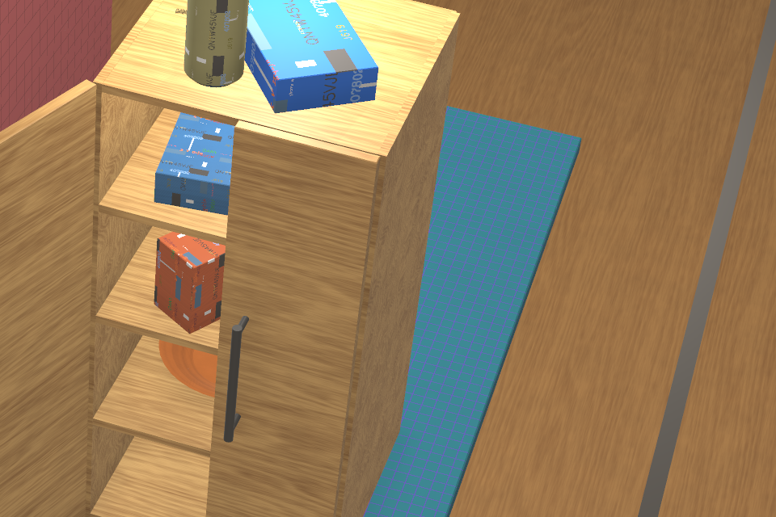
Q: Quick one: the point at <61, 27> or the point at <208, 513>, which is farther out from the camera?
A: The point at <61, 27>.
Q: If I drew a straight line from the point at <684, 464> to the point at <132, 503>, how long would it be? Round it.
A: 158cm.
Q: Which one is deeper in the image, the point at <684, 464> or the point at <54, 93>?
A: The point at <684, 464>.
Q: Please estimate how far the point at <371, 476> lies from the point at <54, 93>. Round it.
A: 96cm.
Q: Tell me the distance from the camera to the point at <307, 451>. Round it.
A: 253cm.
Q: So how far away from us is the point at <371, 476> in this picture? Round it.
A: 276cm.
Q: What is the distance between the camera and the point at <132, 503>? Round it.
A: 274cm.
